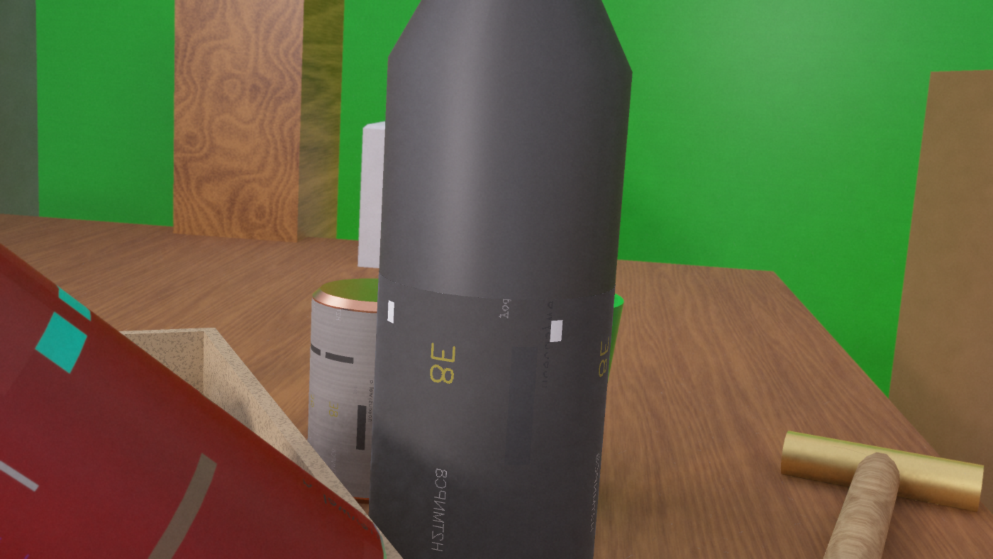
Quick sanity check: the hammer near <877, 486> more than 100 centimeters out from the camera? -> Nope.
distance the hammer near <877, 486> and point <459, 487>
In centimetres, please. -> 30 centimeters.
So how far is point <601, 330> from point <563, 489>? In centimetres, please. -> 6 centimeters.
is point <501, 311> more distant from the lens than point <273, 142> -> Nope.
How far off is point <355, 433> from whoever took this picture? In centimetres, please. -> 58 centimeters.
